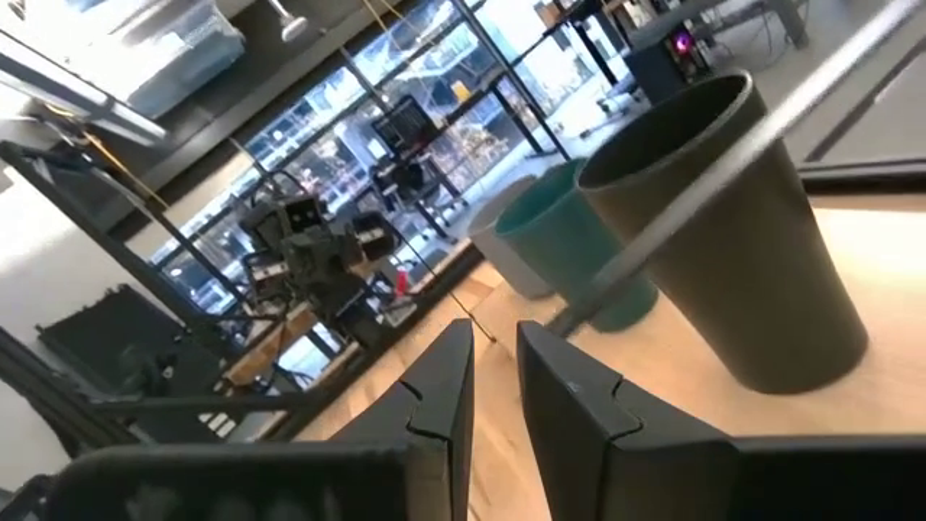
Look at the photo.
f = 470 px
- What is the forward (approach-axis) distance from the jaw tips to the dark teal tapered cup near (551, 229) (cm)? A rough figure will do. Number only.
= 18
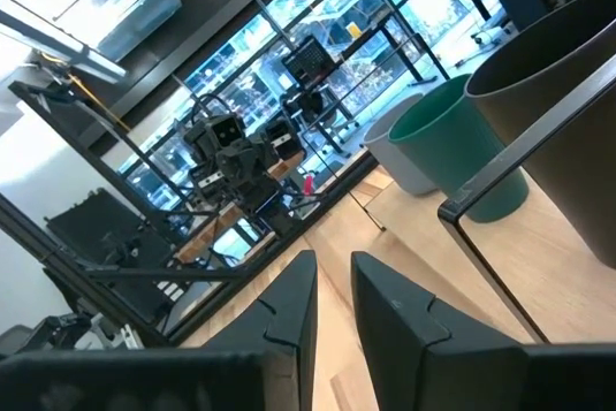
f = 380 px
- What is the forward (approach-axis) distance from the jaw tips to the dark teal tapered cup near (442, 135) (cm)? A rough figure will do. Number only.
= 17
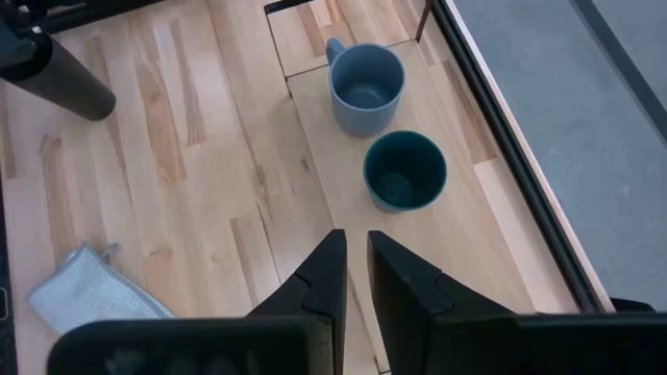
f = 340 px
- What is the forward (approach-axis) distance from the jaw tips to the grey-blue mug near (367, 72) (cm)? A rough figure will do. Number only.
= 37
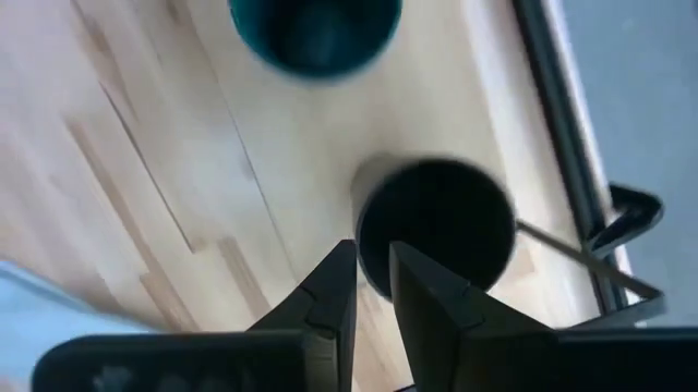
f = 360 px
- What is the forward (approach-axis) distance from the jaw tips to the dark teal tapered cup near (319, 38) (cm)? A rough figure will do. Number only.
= 20
